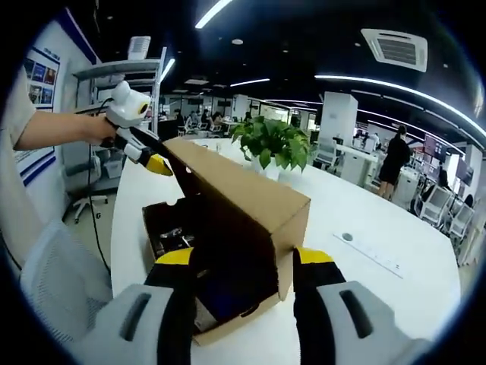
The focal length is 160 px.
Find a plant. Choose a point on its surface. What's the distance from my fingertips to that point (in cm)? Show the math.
Where the fingertips would meet: at (257, 245), depth ≈ 12.8 cm
Plant: at (267, 138), depth ≈ 61.6 cm
Forward = object depth − fingertip depth = 61.6 − 12.8 = 48.8 cm
Right of the fingertips ≈ 8.4 cm
Down from the fingertips ≈ -21.7 cm
Straight-line distance = √(forward² + right² + down²) = √(48.8² + 8.4² + (-21.7)²) = 54.1 cm
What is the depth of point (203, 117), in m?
5.843
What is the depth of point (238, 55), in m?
2.980
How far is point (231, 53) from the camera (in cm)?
291.2
